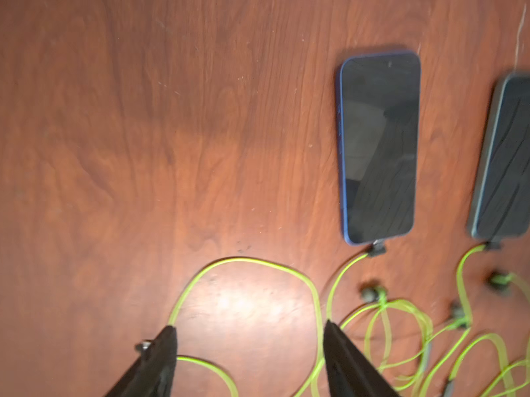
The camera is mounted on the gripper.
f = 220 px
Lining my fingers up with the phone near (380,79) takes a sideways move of 0.106 meters to the right.
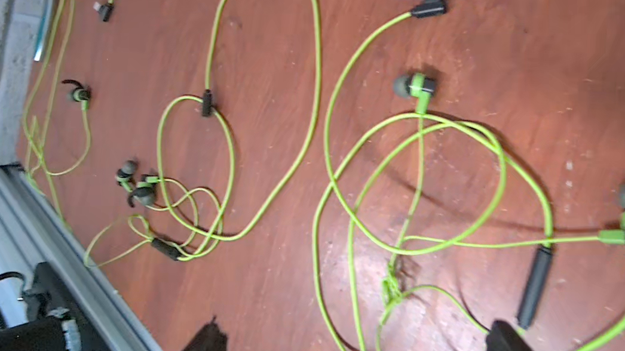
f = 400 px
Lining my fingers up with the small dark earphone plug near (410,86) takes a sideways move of 0.027 meters to the right.
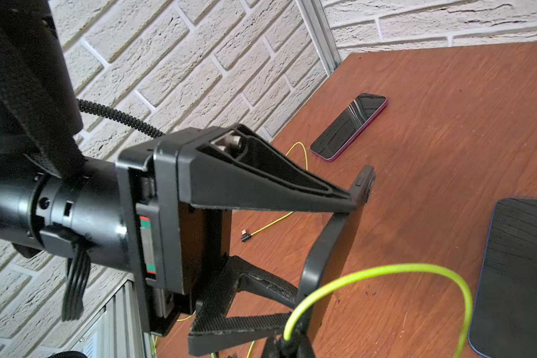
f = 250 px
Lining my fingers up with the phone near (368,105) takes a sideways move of 0.136 meters to the right.
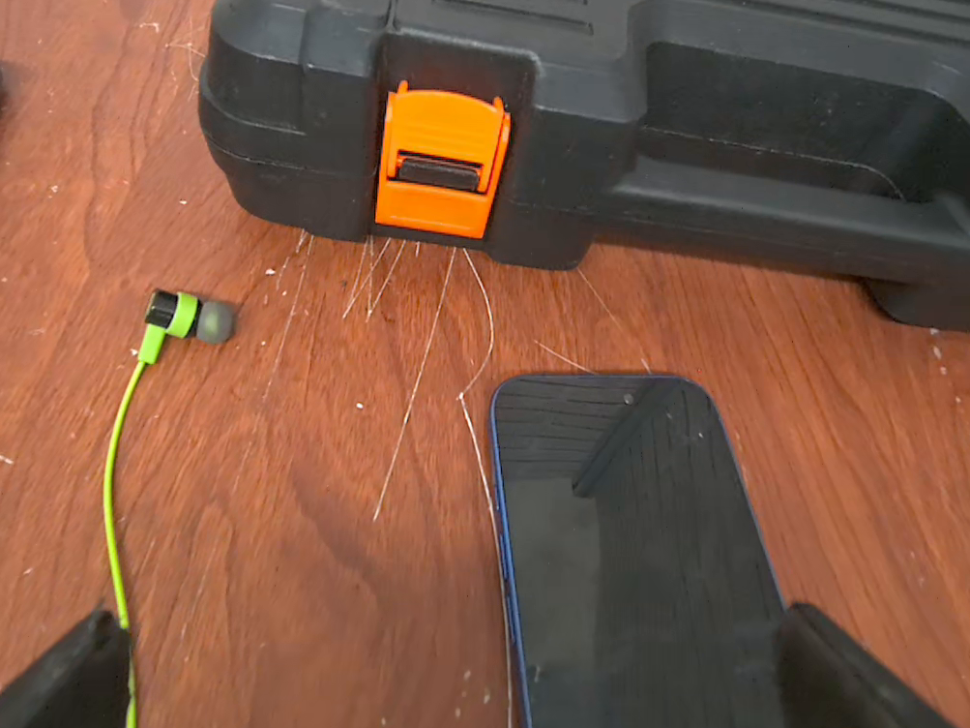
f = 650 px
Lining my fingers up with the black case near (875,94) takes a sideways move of 0.131 meters to the right.
